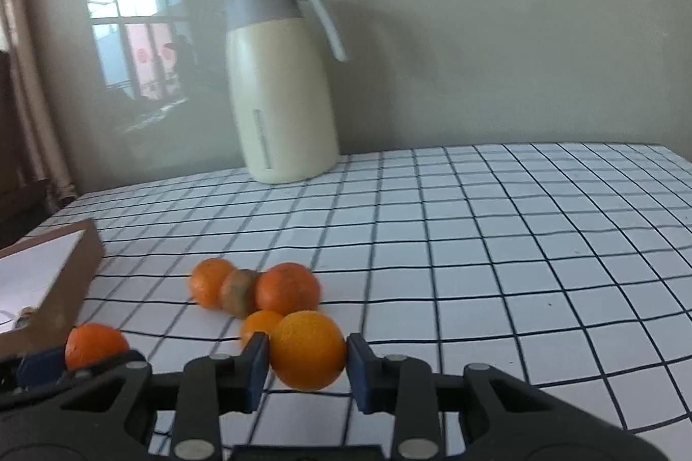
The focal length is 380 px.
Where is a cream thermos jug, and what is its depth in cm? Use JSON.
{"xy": [278, 83], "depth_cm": 43.7}
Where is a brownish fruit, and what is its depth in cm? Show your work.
Position in the image: (239, 286)
Endpoints: (237, 317), (240, 269)
Size in the image = sqrt((240 - 237)^2 + (317 - 269)^2) = 48 px
True size ≈ 3.3 cm
Depth = focal length * true size / size in the image = 380 * 3.3 / 48 = 26.1 cm
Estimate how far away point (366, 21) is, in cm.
48.7
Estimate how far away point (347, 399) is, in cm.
18.8
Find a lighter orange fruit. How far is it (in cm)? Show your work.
Position in the image: (307, 346)
Endpoints: (308, 310), (308, 390)
Size in the image = 390 - 310 = 80 px
True size ≈ 2.9 cm
Depth = focal length * true size / size in the image = 380 * 2.9 / 80 = 13.8 cm
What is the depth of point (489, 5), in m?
0.429
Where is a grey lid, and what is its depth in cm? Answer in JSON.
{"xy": [267, 1], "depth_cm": 39.4}
